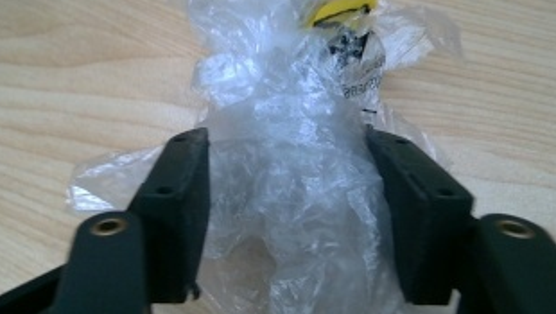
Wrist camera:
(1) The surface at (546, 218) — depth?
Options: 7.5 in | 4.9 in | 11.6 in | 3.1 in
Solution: 4.9 in
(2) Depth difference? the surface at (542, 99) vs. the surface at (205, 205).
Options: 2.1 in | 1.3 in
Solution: 2.1 in
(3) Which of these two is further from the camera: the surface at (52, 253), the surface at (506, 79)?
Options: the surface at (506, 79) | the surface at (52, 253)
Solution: the surface at (506, 79)
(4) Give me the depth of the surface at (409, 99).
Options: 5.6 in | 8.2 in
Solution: 5.6 in
